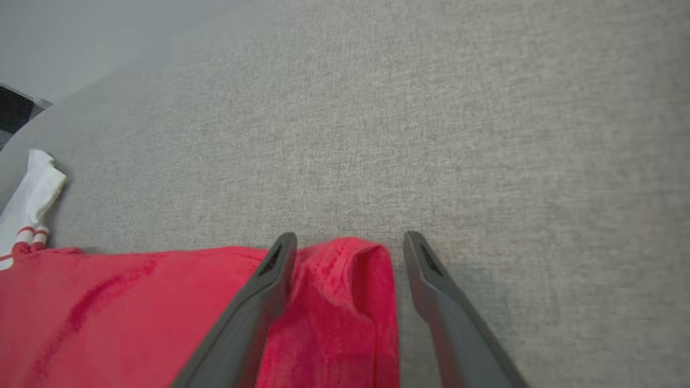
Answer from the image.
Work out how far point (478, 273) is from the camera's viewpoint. about 8.6 cm
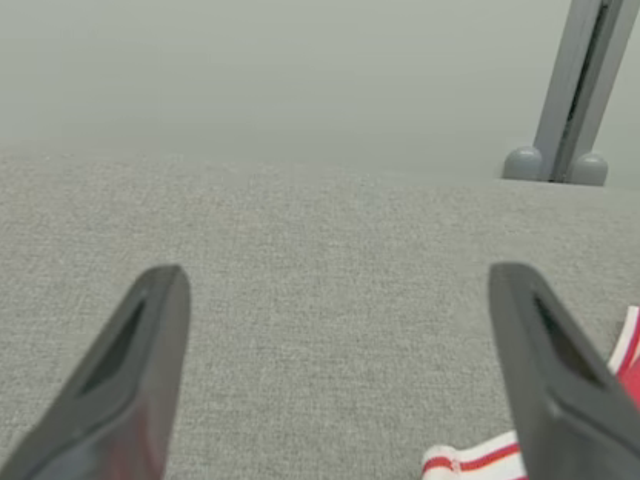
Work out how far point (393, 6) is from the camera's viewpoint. about 72.0 cm
